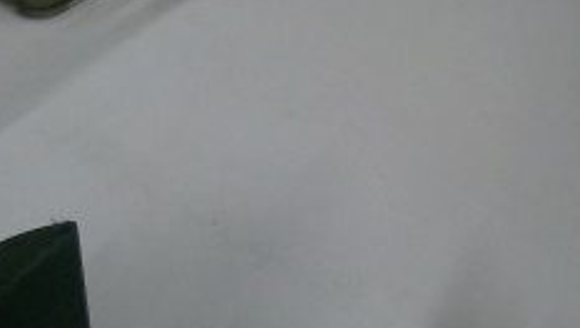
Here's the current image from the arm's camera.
Query: Which is the closer of the two, the spot at (389, 185) or the spot at (397, 287)? Reply in plain English.
Result: Comparing the spot at (389, 185) and the spot at (397, 287), the smaller distance from the camera belongs to the spot at (397, 287).
Query: what is distance of the spot at (75, 43) to the camera
Reply in plain English.
Result: The distance between the lens and the spot at (75, 43) is 19.6 cm.
Query: How far into the scene is the spot at (324, 88), counting from the camera? Reply in plain English.
Result: The z-distance from the camera to the spot at (324, 88) is 19.3 cm.
Query: Which has the larger depth value, the spot at (70, 309) or the spot at (205, 314)? Reply in plain English.
Result: Of the spot at (70, 309) and the spot at (205, 314), the one farther from the camera is the spot at (205, 314).
Query: What's the camera's distance to the spot at (145, 90)? Reply in plain English.
Result: Looking through the camera, the spot at (145, 90) is about 18.3 cm away.
